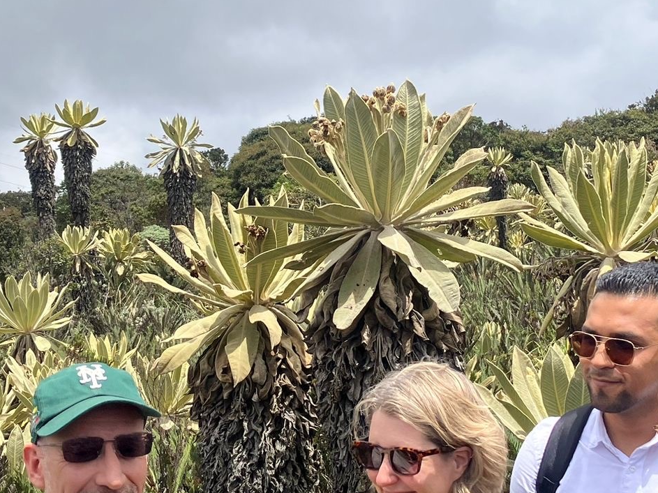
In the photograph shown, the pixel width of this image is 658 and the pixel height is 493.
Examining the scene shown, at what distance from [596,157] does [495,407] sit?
64.6 inches

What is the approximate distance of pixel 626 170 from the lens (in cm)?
469

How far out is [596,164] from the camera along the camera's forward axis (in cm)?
481

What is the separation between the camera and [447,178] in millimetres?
3792

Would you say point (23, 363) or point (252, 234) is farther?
point (23, 363)

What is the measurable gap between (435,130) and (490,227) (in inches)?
463

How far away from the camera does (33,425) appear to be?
6.47 ft

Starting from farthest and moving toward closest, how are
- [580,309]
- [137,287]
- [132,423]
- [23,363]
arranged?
[137,287], [23,363], [580,309], [132,423]

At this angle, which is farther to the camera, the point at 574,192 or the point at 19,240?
the point at 19,240

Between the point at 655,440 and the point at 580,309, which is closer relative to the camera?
the point at 655,440

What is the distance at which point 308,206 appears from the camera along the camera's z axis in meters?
4.14

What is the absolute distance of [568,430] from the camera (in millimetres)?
2571

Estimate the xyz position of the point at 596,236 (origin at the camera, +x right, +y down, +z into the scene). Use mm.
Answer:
(1383, -54, 4668)

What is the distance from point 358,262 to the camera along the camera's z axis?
3830mm

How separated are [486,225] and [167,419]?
33.6ft

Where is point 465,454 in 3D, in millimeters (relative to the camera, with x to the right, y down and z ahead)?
(317, 485, 2113)

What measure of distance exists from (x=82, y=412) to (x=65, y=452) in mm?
93

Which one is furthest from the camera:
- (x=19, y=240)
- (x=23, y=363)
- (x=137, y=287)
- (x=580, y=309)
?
(x=19, y=240)

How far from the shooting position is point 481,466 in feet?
6.95

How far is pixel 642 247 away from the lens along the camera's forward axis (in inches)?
186

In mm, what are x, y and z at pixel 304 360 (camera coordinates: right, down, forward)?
(-112, 535, 4282)

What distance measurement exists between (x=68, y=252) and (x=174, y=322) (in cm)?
510

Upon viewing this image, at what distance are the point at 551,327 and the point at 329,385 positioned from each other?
3679 millimetres
